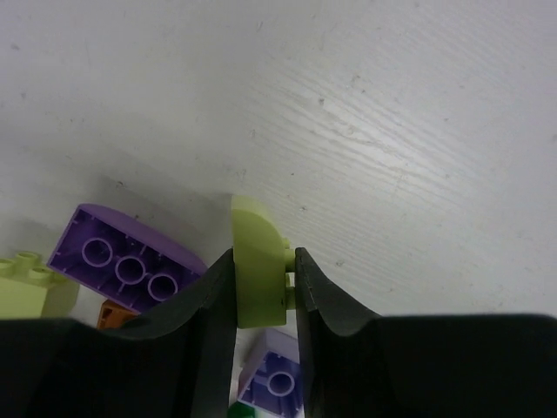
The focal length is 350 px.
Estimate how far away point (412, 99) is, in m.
0.170
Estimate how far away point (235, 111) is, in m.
0.164
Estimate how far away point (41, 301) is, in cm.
14.0
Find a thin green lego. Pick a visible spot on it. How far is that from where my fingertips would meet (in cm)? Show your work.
Where the fingertips would meet: pixel (268, 256), depth ≈ 14.9 cm
Thin green lego: pixel (264, 256), depth ≈ 12.6 cm
Ahead = object depth - fingertip depth = 12.6 - 14.9 = -2.3 cm
Right of the fingertips ≈ -0.1 cm
Down from the fingertips ≈ -0.3 cm
Total distance = √(ahead² + right² + down²) = √((-2.3)² + (-0.1)² + (-0.3)²) = 2.3 cm
